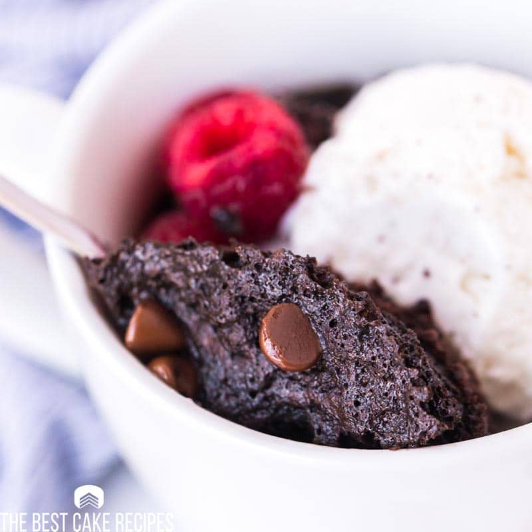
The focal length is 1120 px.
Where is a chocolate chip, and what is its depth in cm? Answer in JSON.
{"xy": [288, 338], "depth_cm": 13.8}
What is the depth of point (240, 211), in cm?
17.9
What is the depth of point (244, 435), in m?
0.14
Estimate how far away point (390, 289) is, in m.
0.17
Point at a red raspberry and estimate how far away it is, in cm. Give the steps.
Position in the image: (237, 162)
Endpoints: (207, 97), (268, 237)
Size in pixels = sqrt((268 - 207)**2 + (237 - 97)**2) = 153 px
Physical size ~ 2.5 cm
Distance = focal length * physical size / size in pixels = 1120 * 2.5 / 153 = 18.3 cm
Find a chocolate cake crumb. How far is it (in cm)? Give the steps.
Position in the image: (348, 329)
Endpoints: (85, 263), (484, 425)
Size in pixels = sqrt((484 - 85)**2 + (425 - 263)**2) = 431 px
Physical size ~ 5.5 cm
Distance = focal length * physical size / size in pixels = 1120 * 5.5 / 431 = 14.3 cm
